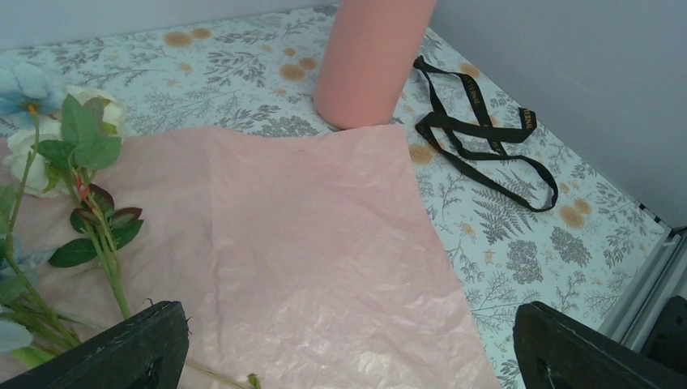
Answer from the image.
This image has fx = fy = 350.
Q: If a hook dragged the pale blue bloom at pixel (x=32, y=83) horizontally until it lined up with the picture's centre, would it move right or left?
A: right
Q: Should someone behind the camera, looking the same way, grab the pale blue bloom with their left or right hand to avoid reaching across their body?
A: left
